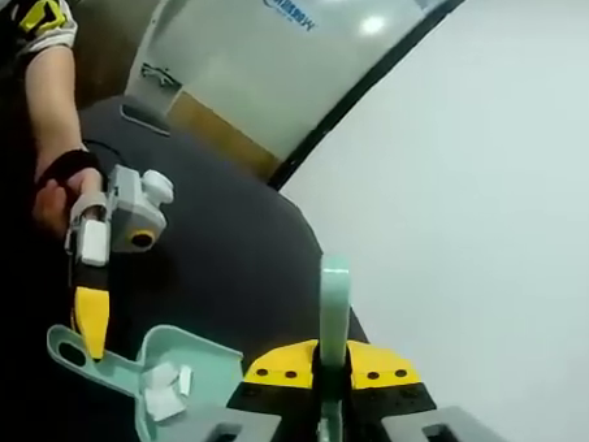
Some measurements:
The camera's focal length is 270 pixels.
### Farther one, pixel <289, 378> or pixel <302, 117>?
Pixel <302, 117>

### Tell me how far it is between pixel <302, 117> and pixel <289, 378>. Give it in m.
1.088 metres

### Give the depth of pixel <509, 394> relative to the camera. Give it in m.
0.262 metres

### Please compute the straight-line distance between pixel <554, 172> and pixel <499, 373>. Give it in m.
0.385 metres

### Let me know the depth of pixel <161, 187>. Give it in m.
0.258 metres

